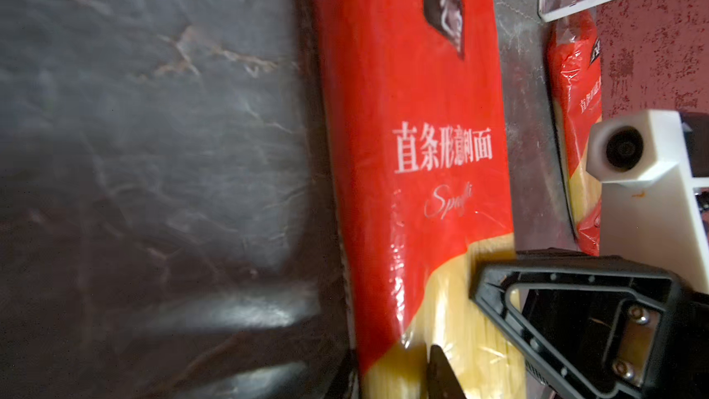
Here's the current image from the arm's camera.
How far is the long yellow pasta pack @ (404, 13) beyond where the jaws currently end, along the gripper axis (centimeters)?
3.1 cm
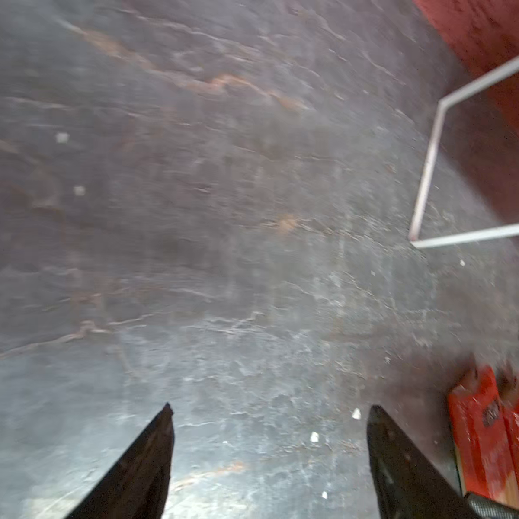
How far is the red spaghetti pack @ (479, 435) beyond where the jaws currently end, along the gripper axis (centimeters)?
13.1 cm
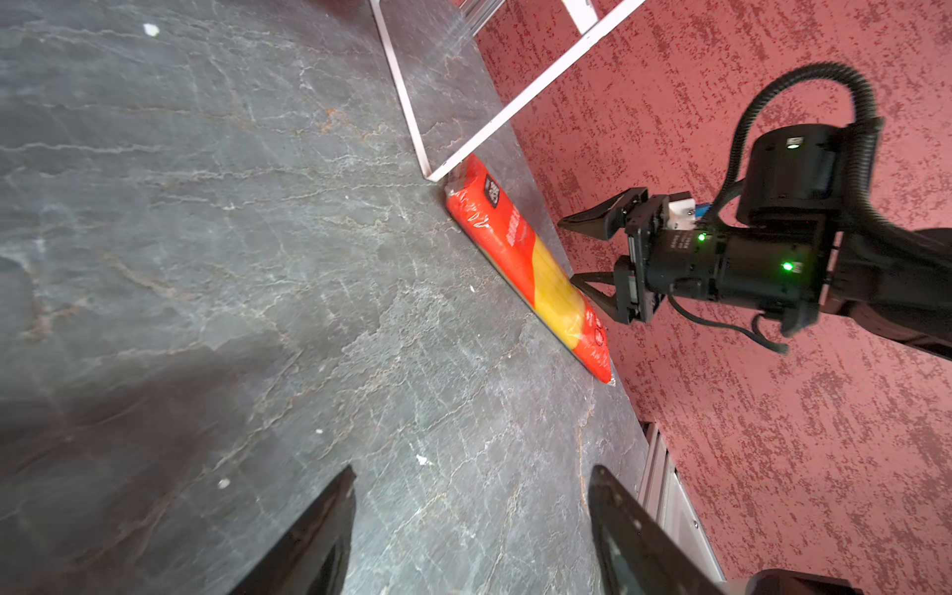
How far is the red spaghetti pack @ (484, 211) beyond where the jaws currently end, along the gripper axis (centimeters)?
23.8 cm
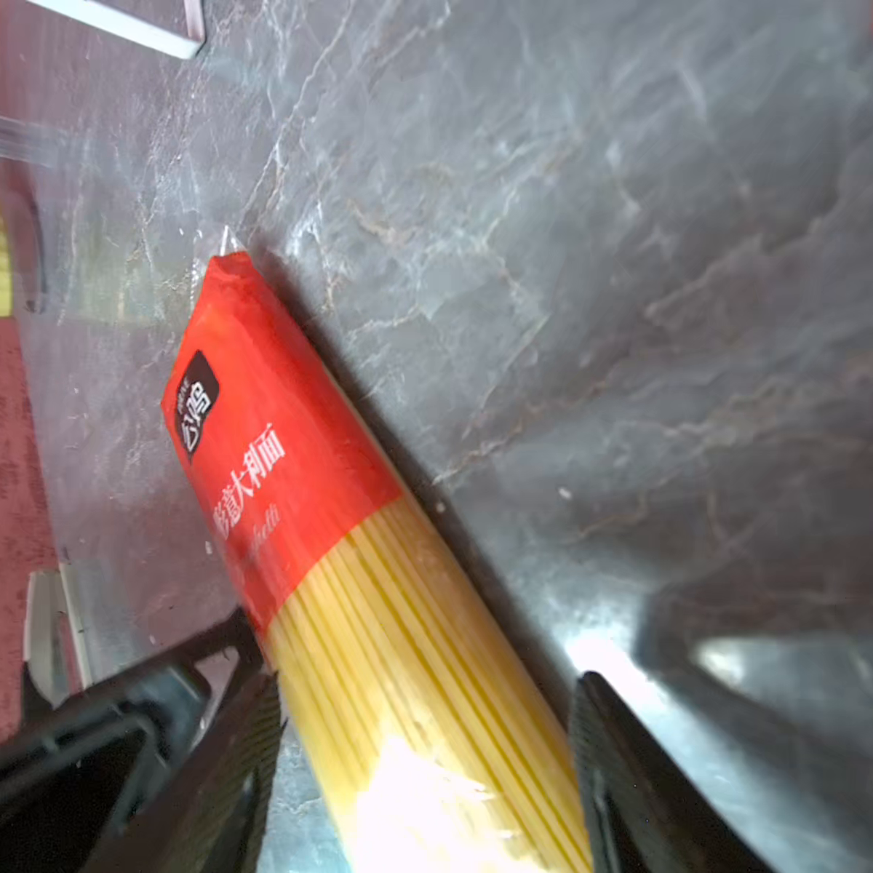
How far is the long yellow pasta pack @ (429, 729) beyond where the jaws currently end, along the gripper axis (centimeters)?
0.9 cm
